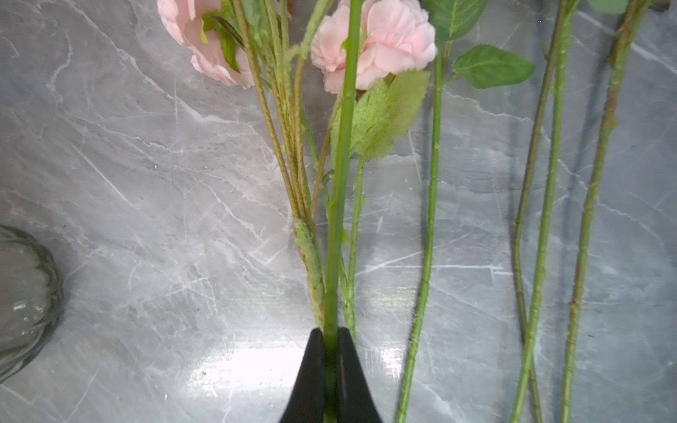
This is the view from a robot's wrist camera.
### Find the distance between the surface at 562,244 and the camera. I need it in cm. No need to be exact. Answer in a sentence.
Along the camera's viewing axis, the surface at 562,244 is 17cm out.

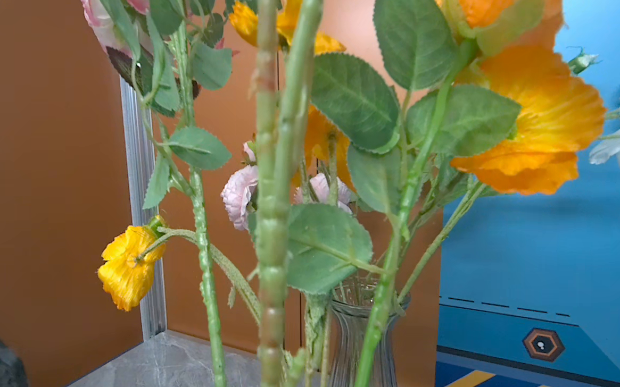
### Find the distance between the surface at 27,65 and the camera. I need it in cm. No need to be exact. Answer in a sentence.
Along the camera's viewing axis, the surface at 27,65 is 58cm out.

